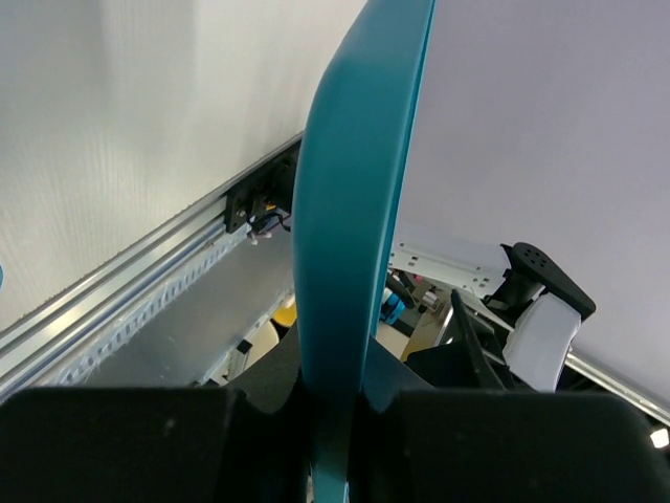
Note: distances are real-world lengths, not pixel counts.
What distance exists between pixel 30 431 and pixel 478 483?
0.111 feet

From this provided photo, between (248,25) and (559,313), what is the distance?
449mm

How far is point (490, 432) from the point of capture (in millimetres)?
32

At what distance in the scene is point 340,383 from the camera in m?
0.070

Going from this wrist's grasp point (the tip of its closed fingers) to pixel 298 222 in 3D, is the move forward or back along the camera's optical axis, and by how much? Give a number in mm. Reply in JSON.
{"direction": "back", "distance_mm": 91}

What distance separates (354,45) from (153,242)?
0.365 m

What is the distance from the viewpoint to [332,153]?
0.054m

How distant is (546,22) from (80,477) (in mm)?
715

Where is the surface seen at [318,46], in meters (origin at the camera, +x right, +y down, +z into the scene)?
(-0.020, -0.237, 0.468)

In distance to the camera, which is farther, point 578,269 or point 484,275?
point 578,269

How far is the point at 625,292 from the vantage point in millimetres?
725

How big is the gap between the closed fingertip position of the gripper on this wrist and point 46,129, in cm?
19.3

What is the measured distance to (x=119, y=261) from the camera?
1.152 ft

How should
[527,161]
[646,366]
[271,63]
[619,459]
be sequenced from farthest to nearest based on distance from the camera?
[646,366] > [527,161] > [271,63] > [619,459]

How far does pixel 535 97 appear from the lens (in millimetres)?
628

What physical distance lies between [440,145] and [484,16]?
8.22 inches

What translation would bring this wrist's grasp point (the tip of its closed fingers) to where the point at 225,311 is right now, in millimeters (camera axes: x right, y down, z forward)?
(-180, 78, 535)

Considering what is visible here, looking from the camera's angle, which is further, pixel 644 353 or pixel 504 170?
pixel 644 353

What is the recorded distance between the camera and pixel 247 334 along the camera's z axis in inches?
36.25

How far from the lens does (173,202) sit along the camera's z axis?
378 millimetres

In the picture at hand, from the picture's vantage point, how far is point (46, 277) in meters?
0.284

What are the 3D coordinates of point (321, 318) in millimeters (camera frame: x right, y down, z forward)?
(-2, 10, 63)

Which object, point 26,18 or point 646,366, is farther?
point 646,366

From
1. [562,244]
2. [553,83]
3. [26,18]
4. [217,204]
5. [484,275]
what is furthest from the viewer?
[562,244]

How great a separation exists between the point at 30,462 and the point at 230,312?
712mm

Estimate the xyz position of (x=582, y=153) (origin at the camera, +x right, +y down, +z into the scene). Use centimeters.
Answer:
(38.7, -15.7, 63.8)

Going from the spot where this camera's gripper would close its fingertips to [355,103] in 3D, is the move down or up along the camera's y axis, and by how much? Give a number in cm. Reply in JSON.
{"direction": "up", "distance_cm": 3.9}
